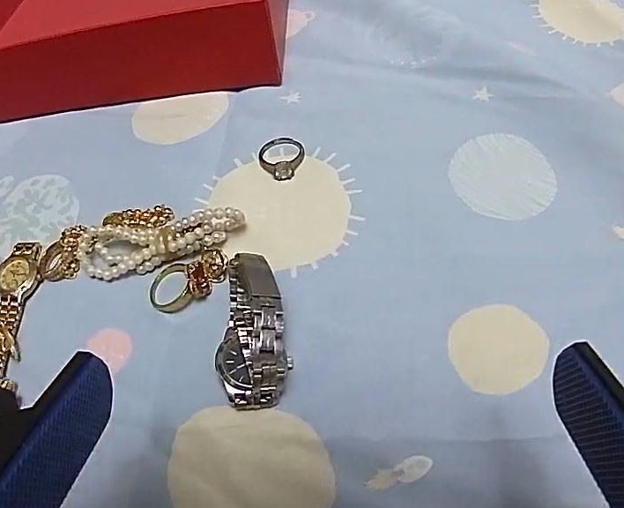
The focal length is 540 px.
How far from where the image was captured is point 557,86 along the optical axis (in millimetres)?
241

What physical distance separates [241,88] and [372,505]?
20.7 centimetres

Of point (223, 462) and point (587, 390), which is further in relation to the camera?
point (223, 462)

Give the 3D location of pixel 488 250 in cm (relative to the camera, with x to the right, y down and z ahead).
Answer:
(6.7, 0.0, 19.8)

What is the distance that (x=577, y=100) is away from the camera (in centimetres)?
23.5

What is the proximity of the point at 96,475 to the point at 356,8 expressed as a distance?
0.274 metres

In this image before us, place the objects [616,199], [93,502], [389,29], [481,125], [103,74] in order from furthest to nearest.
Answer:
[389,29] > [103,74] > [481,125] > [616,199] > [93,502]

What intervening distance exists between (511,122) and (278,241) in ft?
0.397

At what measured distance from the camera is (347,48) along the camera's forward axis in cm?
27.8

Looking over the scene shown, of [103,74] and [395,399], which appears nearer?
[395,399]

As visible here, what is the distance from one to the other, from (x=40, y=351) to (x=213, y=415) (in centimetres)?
7.8

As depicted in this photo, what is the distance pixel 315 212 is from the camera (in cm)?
21.9

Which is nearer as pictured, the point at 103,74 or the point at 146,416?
the point at 146,416

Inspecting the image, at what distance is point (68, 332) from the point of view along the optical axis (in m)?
0.198

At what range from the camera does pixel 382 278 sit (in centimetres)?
19.8

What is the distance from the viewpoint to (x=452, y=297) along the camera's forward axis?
190mm

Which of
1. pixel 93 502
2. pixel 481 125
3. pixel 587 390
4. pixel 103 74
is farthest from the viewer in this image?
pixel 103 74

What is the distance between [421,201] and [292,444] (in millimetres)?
108

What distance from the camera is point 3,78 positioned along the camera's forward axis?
254 mm

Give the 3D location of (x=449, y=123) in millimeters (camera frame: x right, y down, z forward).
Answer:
(63, -59, 239)

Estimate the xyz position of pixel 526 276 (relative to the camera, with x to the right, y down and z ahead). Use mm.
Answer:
(79, 10, 190)

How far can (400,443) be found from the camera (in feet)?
0.533

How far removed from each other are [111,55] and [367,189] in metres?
0.145
